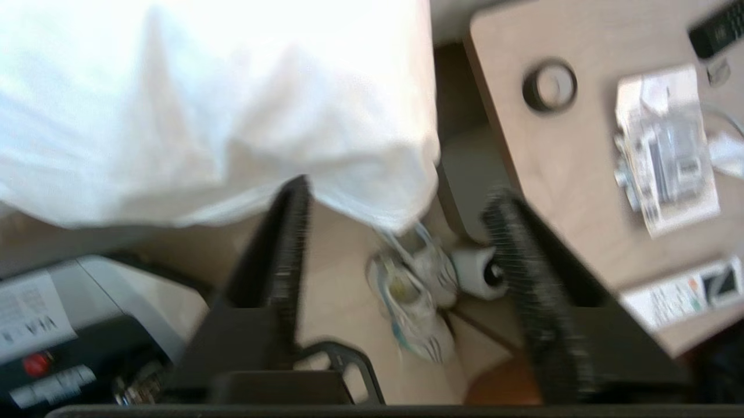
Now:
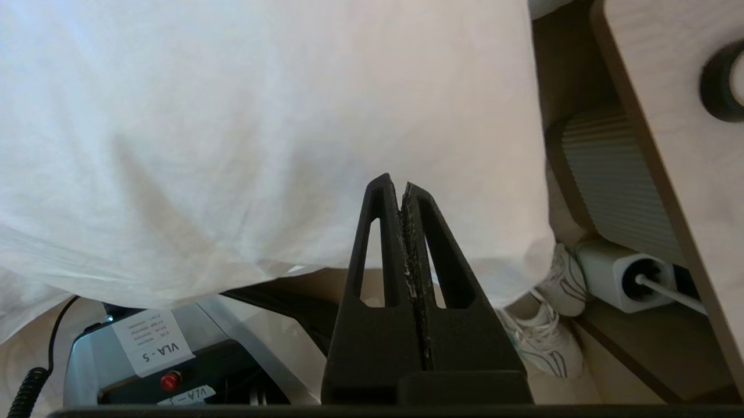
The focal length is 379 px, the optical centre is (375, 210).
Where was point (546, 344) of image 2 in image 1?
[426, 331]
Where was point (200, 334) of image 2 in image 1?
[87, 308]
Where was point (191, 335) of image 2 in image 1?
[75, 310]
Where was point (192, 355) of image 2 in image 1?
[73, 335]
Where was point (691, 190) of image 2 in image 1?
[520, 157]
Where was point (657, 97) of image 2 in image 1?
[500, 92]
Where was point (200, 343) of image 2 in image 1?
[85, 319]
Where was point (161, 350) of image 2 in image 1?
[33, 330]
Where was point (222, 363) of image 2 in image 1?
[110, 341]
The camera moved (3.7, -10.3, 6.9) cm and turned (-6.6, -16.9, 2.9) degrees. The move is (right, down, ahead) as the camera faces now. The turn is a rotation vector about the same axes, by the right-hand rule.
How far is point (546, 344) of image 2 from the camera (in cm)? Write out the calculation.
Match in image 1: (426, 331)
Lens distortion: small
Without the rotation = (426, 331) rotated by (6.6, 16.9, -2.9) degrees = (550, 287)
Parallax in y = 287 − 344 = -57 px
Pixels from centre = 287 − 210 = 77 px
Depth = (focal length × move down − pixels from centre × move ahead) / parallax = (379 × (-10.3) − 77 × 6.9) / (-57) = (-3903.7 − 531.3) / (-57) = -4435 / (-57) = 77.8 cm
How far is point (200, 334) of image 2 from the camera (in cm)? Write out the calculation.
Match in image 1: (87, 308)
Lens distortion: small
Without the rotation = (87, 308) rotated by (6.6, 16.9, -2.9) degrees = (242, 261)
Parallax in y = 261 − 334 = -73 px
Pixels from centre = 261 − 210 = 51 px
Depth = (focal length × move down − pixels from centre × move ahead) / parallax = (379 × (-10.3) − 51 × 6.9) / (-73) = (-3903.7 − 351.9) / (-73) = -4255.6 / (-73) = 58.3 cm
